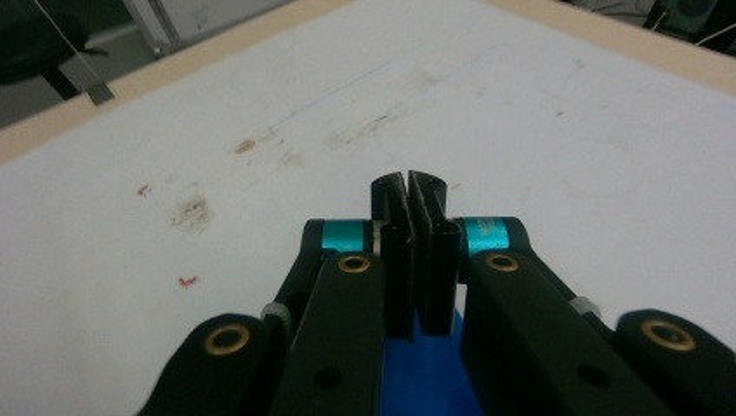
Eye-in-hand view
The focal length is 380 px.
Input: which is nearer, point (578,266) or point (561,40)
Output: point (578,266)
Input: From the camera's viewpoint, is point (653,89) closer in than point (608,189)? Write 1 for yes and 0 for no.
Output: 0
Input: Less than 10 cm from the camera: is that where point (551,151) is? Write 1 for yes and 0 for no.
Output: 0
